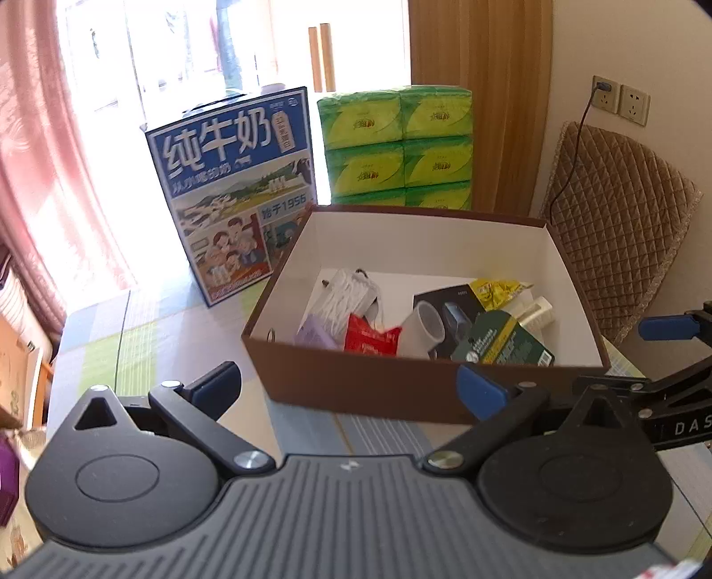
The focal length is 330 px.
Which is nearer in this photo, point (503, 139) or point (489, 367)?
point (489, 367)

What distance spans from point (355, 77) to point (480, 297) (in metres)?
0.63

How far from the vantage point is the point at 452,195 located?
22.96 inches

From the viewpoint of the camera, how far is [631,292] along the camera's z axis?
0.62m

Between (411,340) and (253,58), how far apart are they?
5.002 ft

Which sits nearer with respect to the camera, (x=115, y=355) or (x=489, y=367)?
(x=489, y=367)

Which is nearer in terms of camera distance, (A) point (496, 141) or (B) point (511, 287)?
(B) point (511, 287)

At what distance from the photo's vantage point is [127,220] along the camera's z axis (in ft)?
3.96

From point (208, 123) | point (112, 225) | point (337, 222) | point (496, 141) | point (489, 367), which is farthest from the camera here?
point (112, 225)

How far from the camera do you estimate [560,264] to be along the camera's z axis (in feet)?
1.17

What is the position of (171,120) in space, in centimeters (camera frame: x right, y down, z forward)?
(-21.2, -19.4, 31.8)

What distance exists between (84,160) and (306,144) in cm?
114.3

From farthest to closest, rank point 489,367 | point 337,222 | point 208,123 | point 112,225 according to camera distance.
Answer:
point 112,225 → point 337,222 → point 208,123 → point 489,367

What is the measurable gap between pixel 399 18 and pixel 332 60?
30.7cm

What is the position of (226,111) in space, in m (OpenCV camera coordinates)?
(-0.153, -0.214, 0.350)

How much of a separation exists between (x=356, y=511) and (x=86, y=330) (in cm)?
62.7

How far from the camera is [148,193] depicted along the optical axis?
1.28 metres

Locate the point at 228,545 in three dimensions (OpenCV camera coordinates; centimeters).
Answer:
(-1.9, 4.0, 3.6)

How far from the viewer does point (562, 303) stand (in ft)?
1.13

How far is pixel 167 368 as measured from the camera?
0.40 meters

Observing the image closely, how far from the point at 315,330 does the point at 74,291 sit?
4.856ft

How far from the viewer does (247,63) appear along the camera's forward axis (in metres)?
1.27

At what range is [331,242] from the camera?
1.648 feet
